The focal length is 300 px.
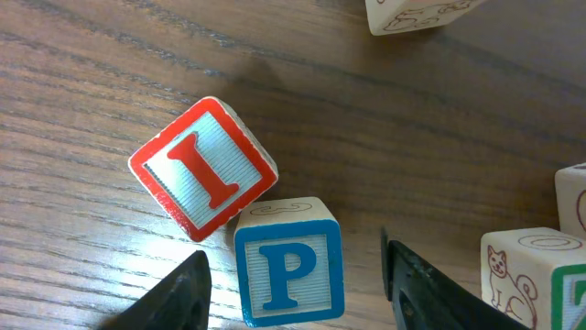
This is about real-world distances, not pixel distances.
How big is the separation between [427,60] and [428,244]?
0.236ft

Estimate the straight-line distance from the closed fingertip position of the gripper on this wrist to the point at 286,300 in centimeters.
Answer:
1.2

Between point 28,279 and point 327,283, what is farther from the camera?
point 28,279

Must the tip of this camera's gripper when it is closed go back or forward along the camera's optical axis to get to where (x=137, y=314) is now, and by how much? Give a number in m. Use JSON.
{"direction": "back", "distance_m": 0.034}

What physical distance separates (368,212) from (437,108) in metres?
0.048

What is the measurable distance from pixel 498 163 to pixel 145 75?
13.8cm

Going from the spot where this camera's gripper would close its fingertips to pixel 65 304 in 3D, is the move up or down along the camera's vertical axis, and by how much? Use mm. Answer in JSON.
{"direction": "down", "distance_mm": 18}

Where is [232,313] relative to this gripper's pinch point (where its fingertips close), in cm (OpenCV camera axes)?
(-2.3, 2.4, 2.1)

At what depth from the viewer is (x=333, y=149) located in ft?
0.368

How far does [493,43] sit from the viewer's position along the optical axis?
113 mm

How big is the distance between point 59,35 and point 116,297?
0.096 meters

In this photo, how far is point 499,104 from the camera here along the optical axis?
0.115 meters

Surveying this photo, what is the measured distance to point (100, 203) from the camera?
10.7 cm

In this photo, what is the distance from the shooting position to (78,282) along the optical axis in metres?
0.110

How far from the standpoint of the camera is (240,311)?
116 millimetres

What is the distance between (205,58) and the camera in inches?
4.12

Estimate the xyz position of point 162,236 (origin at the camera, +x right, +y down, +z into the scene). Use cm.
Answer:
(-4.8, 2.7, 11.1)

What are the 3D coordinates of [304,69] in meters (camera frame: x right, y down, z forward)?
(0.005, -0.034, 0.108)

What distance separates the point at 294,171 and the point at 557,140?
107 millimetres

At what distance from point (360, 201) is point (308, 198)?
0.021m

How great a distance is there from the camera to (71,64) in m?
0.101

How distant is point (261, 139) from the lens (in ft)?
0.361

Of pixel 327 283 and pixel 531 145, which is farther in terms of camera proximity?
pixel 531 145

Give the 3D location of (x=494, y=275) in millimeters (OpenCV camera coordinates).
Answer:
(79, 43, 113)
